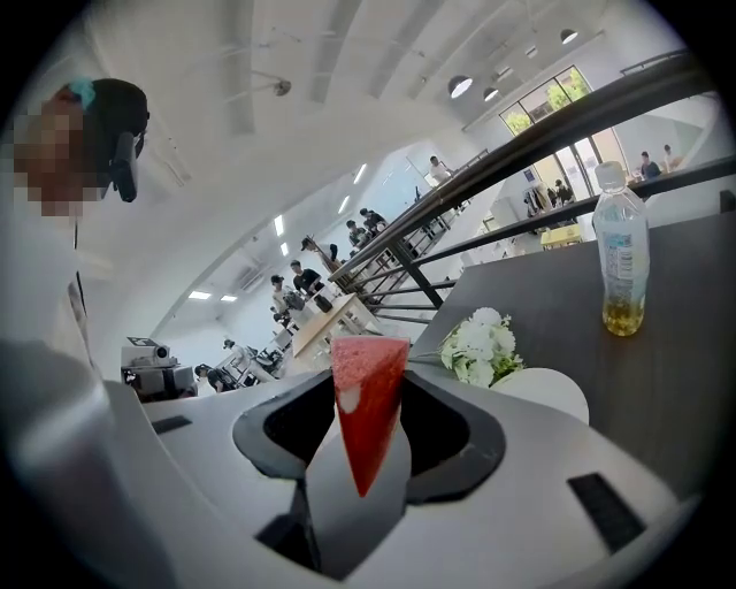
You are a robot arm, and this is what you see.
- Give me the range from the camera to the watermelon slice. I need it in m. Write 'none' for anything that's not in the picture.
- Approximately 0.08 m.
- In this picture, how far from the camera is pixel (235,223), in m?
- Close to 1.82 m.
